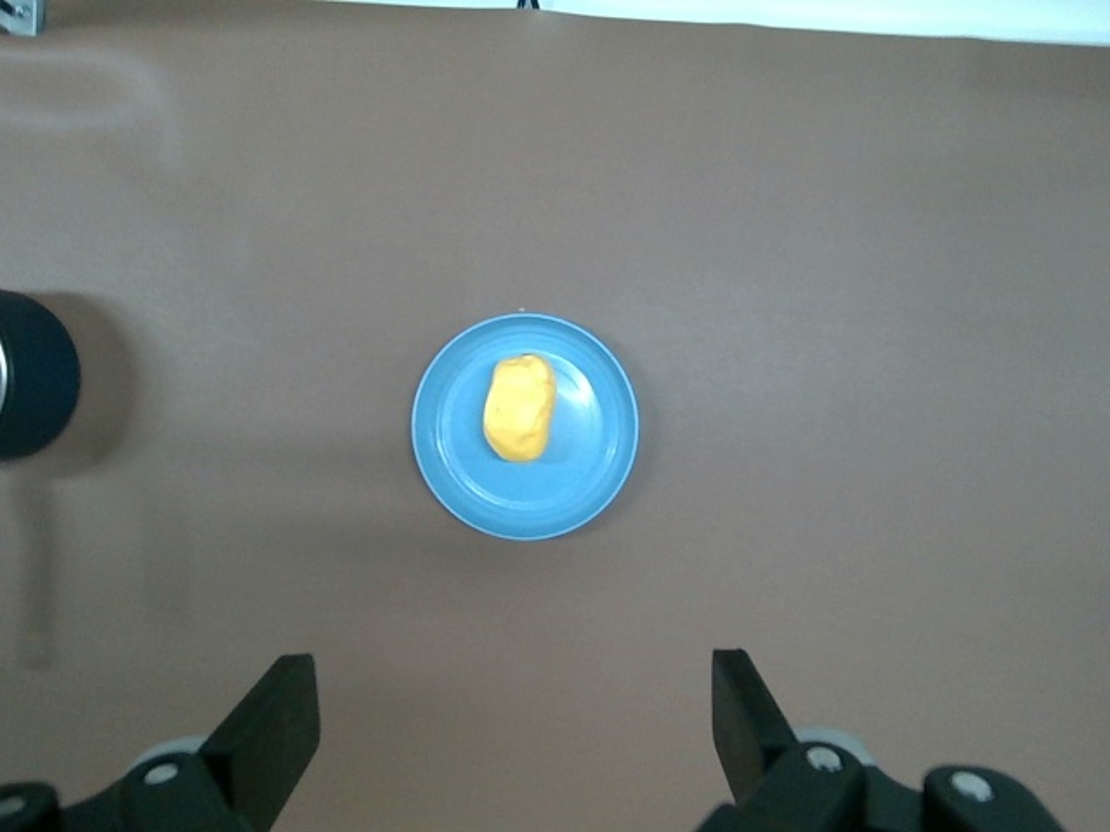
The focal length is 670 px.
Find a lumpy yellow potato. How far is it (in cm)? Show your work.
Pixel: (522, 389)
Edge pixels: (510, 459), (528, 355)
Apparent size = √((528 − 510)² + (459 − 355)²) = 106 px
Actual size ≈ 8.9 cm
Depth = focal length × actual size / apparent size = 670 × 8.9 / 106 = 56.3 cm
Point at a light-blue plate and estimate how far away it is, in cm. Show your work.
Pixel: (517, 501)
Edge pixels: (411, 427), (637, 427)
Apparent size = 637 − 411 = 226 px
Actual size ≈ 19.6 cm
Depth = focal length × actual size / apparent size = 670 × 19.6 / 226 = 58.1 cm
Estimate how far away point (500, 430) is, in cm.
55.5
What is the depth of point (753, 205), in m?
0.590
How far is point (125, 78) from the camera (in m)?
0.608
